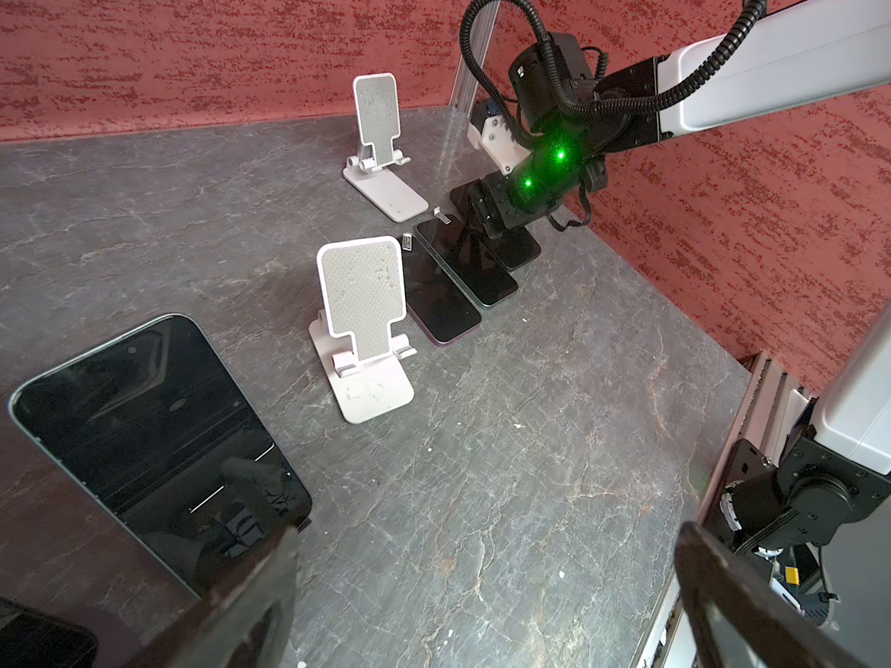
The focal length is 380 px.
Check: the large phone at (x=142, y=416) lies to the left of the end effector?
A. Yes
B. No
A
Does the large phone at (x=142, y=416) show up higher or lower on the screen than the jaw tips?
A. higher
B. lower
A
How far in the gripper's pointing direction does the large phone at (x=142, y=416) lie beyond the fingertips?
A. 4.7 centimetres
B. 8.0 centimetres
B
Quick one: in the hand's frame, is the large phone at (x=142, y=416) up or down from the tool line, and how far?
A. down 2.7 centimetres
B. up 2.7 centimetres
A
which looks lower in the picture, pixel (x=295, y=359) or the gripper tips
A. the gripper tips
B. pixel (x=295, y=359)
A
